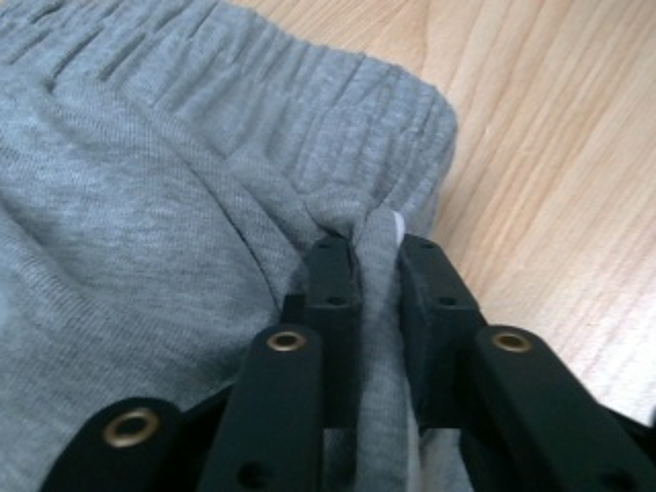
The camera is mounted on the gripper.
Input: What distance is point (x=214, y=285) from the camera at?
Output: approximately 10.0 centimeters
Input: Point (x=138, y=99) — depth?
Output: approximately 14.2 centimeters
Input: Estimate how far from the lens point (x=378, y=111) is.
Output: approximately 15.1 centimeters
Input: Which of these two is further from the camera: point (x=353, y=119), point (x=372, y=281)?
Output: point (x=353, y=119)
Input: Based on this photo, what's the distance between point (x=138, y=99) and point (x=353, y=119)?
Output: approximately 7.0 centimeters
Input: Tell me the distance from the viewpoint to point (x=242, y=52).
Output: approximately 16.5 centimeters
